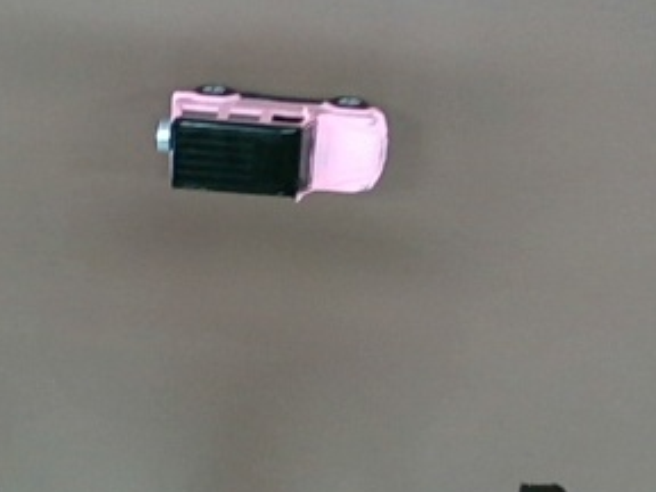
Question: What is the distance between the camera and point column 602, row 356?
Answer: Maybe 23.6 inches.

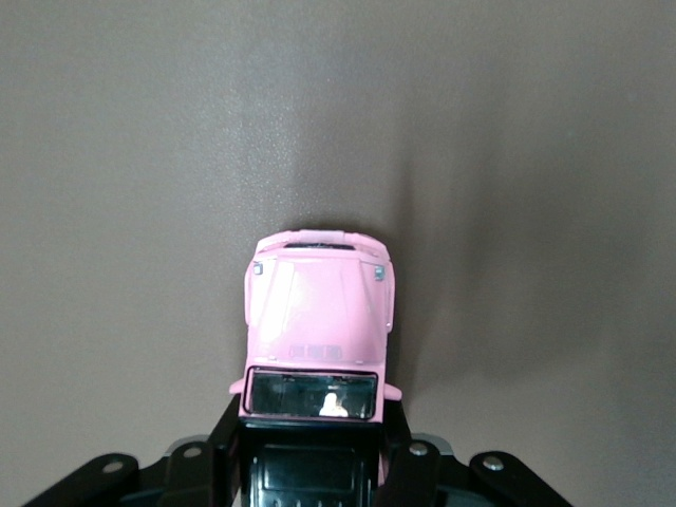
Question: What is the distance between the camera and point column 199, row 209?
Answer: Maybe 6.1 inches.

